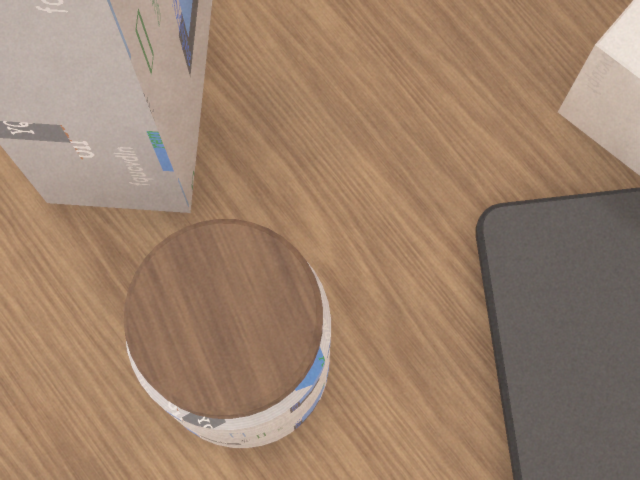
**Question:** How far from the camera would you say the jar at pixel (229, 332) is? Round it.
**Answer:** ~33cm

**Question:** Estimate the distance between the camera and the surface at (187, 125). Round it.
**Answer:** ~41cm

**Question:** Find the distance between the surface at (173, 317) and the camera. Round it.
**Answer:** ~33cm

